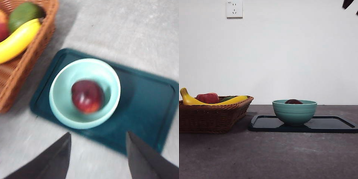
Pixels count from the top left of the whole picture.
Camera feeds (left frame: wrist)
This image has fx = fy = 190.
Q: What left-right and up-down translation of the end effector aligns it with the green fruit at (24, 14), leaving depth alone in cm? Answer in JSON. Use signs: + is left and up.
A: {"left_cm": 14.7, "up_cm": 8.3}
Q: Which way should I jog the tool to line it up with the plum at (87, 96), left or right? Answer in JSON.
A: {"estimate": "left"}
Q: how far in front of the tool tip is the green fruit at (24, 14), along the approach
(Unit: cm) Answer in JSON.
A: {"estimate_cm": 30.6}
